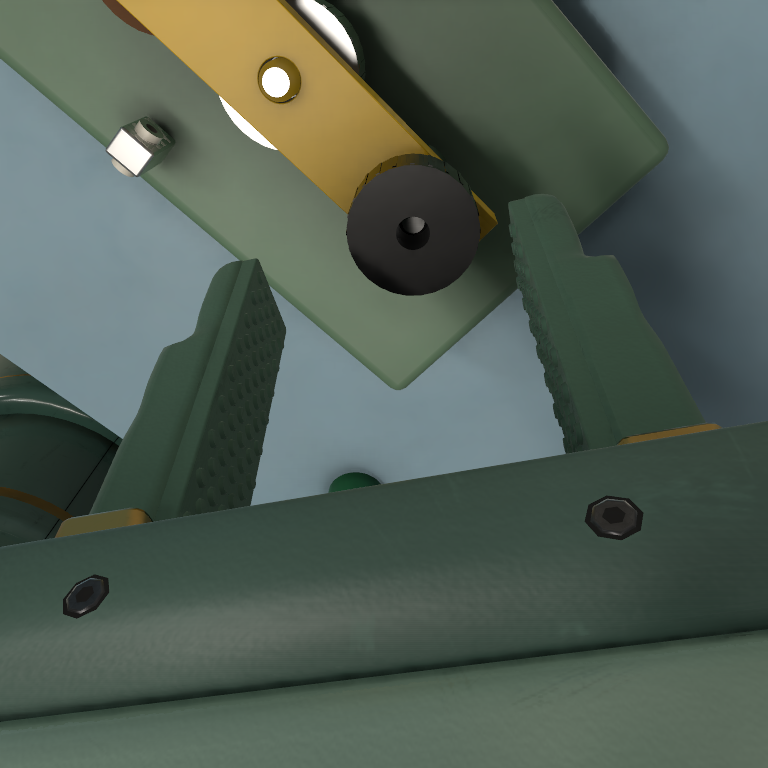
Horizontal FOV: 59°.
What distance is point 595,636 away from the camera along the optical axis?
52 mm

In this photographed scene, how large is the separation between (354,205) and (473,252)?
0.033 meters

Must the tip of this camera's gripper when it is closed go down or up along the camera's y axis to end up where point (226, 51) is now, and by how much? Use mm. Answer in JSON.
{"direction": "up", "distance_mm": 60}

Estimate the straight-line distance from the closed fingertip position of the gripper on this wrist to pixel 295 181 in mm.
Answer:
94

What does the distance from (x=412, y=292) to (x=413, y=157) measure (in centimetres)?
3.4

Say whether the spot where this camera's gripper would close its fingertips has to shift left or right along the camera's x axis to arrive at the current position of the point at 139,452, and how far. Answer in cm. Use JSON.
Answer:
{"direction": "left", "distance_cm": 3.8}

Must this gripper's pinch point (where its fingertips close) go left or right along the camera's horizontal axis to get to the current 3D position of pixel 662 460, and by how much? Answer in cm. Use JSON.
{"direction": "right", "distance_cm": 2.4}

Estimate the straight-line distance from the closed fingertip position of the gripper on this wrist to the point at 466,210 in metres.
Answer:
0.033

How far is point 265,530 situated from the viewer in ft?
0.222

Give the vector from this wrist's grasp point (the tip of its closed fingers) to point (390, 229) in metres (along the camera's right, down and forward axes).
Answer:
(0.000, -0.014, 0.023)

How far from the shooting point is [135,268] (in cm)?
32.1

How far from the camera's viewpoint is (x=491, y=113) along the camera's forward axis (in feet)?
0.705

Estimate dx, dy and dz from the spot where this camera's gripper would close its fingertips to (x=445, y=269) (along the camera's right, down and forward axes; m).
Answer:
(0.015, -0.005, 0.027)

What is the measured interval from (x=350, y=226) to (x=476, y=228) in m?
0.032

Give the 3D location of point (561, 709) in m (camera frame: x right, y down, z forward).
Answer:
(0.012, 0.022, 0.047)

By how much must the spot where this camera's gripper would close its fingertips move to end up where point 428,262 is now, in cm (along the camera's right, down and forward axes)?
(1.0, -0.6, 2.7)

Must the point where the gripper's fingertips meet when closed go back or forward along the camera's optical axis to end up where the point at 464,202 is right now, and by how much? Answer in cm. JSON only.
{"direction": "forward", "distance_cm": 1.9}

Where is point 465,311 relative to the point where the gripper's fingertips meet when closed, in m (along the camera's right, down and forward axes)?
(0.028, -0.001, 0.098)

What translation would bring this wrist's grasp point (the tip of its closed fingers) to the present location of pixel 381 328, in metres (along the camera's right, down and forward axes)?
(-0.002, 0.005, 0.103)

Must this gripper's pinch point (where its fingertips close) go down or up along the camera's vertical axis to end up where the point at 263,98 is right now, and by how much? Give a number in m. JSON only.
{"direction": "up", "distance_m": 0.050}
